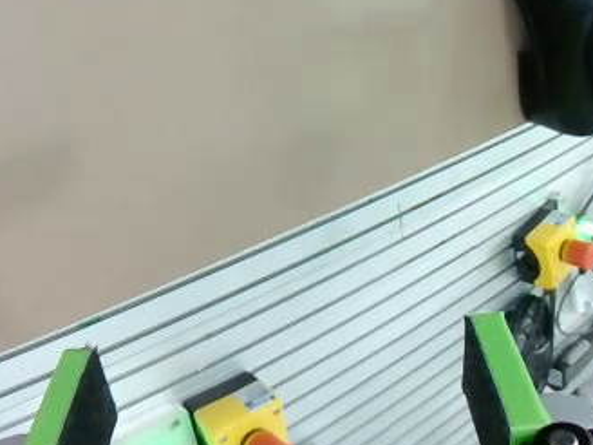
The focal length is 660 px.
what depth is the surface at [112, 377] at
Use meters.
Approx. 0.541 meters
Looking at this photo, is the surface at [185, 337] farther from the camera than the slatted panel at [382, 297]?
No
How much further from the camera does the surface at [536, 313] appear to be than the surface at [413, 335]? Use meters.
Approx. 0.130 meters
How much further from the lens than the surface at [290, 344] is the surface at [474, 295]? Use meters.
Approx. 0.173 meters
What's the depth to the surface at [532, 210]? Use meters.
Approx. 0.861 meters
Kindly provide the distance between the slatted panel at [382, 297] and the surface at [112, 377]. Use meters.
Approx. 0.313 meters
